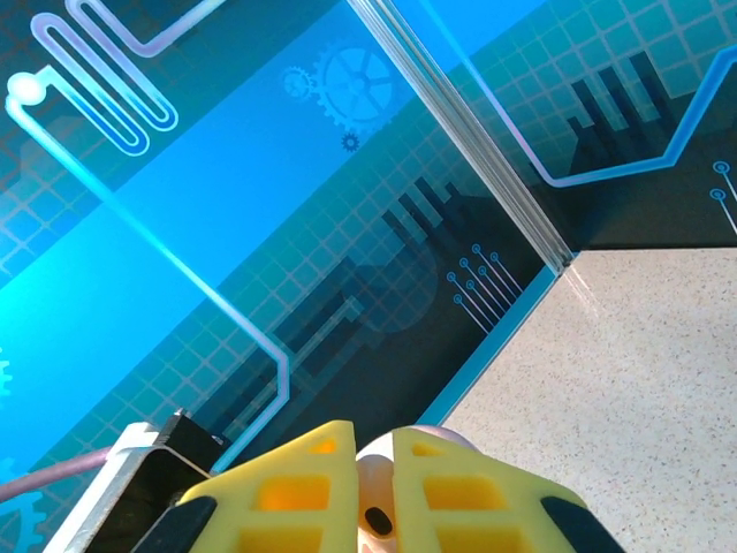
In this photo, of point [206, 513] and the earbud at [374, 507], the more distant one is the earbud at [374, 507].
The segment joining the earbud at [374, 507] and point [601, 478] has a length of 50.9 centimetres.
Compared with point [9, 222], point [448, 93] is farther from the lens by 19.1 centimetres.
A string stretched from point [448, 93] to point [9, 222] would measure 68.2 centimetres.
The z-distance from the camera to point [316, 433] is 8.6 centimetres.
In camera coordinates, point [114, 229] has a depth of 62.8 centimetres.
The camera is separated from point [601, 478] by 48.8 centimetres.
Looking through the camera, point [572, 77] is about 59.7 centimetres away.
